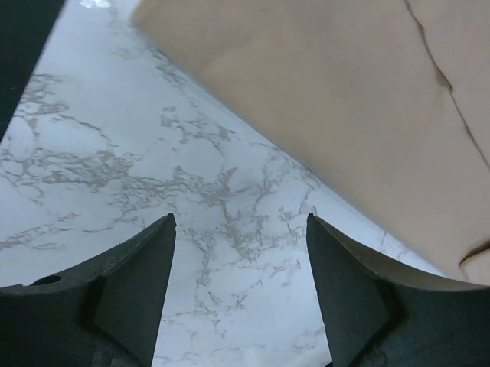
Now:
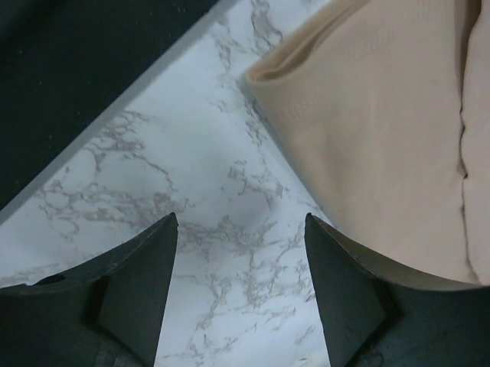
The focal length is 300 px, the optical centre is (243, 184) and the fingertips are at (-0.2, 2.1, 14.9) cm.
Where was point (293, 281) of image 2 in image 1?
[283, 231]
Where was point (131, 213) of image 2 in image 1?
[83, 172]
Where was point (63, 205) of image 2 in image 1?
[20, 171]
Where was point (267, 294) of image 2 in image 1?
[259, 247]
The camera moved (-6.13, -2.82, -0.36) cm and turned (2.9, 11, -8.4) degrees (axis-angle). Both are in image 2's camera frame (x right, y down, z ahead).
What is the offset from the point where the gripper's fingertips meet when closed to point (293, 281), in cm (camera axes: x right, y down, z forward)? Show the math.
Same point in image 1: (283, 231)
Lens distortion: small
Without the rotation = (283, 231) rotated by (-2.9, -11, 8.4) degrees = (217, 248)
Shift in x = 217 - 293 = -76 px
Pixels from centre = 217 - 243 = -26 px
Depth = (focal length · move right - pixels from centre · move ahead) / shift = (300 · (-6.13) - (-26) · (-0.36)) / (-76) = (-1839 - 9.36) / (-76) = -1848.36 / (-76) = 24.3 cm
Right of the camera = (x - centre x) · depth / focal length = (293 - 243) · 24.3 / 300 = 4.0 cm
Down from the camera = (y - centre y) · depth / focal length = (281 - 184) · 24.3 / 300 = 7.9 cm
From the fingertips = (right, down, depth) - fingertips = (4.0, 7.9, 24.3) - (-0.2, 2.1, 14.9) = (4.2, 5.8, 9.4) cm
Between the fingers? no
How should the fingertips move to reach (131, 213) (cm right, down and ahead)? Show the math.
Same point in image 1: (83, 172)
Lens distortion: small
Without the rotation = (83, 172) rotated by (-2.9, -11, 8.4) degrees = (3, 156)
Shift in x = 3 - 131 = -128 px
Pixels from centre = 3 - 243 = -240 px
Depth = (focal length · move right - pixels from centre · move ahead) / shift = (300 · (-6.13) - (-240) · (-0.36)) / (-128) = (-1839 - 86.4) / (-128) = -1925.4 / (-128) = 15.0 cm
Right of the camera = (x - centre x) · depth / focal length = (131 - 243) · 15.0 / 300 = -5.6 cm
Down from the camera = (y - centre y) · depth / focal length = (213 - 184) · 15.0 / 300 = 1.4 cm
From the fingertips = (right, down, depth) - fingertips = (-5.6, 1.4, 15.0) - (-0.2, 2.1, 14.9) = (-5.4, -0.7, 0.1) cm
Between the fingers? no
